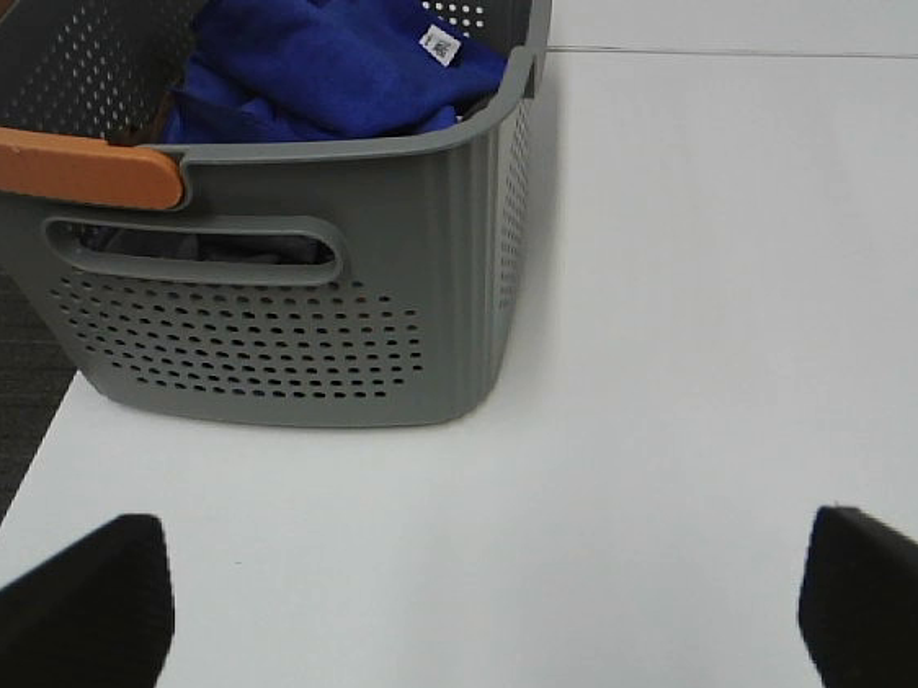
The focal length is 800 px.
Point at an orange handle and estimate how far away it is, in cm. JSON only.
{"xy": [71, 164], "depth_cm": 28.7}
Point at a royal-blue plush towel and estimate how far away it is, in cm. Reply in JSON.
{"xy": [320, 69], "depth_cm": 48.2}
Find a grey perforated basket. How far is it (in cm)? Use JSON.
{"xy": [293, 312], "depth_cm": 35.5}
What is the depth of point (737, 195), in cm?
56.1
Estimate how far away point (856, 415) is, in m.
0.439
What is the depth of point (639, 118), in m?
0.621
